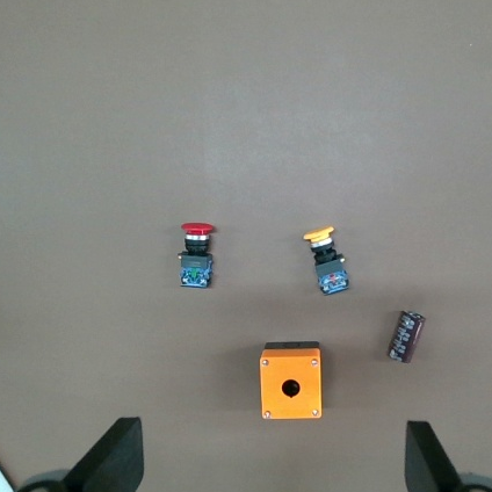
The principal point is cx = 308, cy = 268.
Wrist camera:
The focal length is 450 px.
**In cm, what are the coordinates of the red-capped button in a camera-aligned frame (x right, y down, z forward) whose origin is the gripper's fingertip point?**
(-12.6, -10.8, 38.3)

